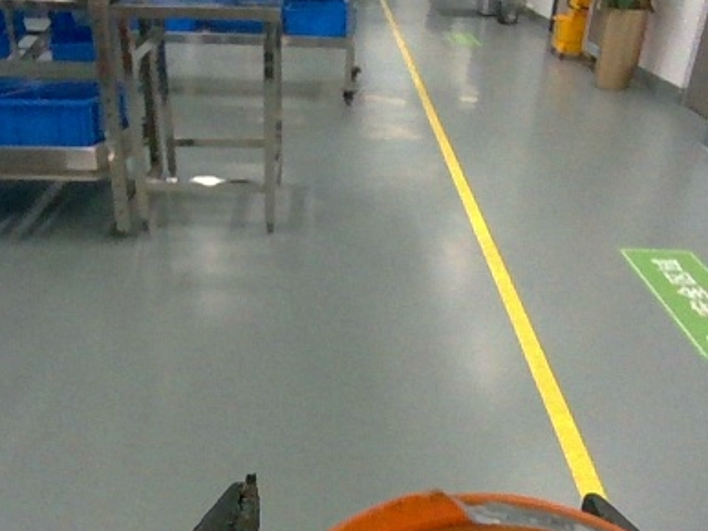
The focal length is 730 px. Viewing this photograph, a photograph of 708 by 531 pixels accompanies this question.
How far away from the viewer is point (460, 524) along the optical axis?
0.07 meters

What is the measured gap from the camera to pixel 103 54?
2.37 metres

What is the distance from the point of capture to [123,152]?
2.53 metres

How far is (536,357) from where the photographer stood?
2031 millimetres

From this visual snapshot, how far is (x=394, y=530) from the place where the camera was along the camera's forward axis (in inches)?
2.82

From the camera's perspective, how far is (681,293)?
2439 millimetres
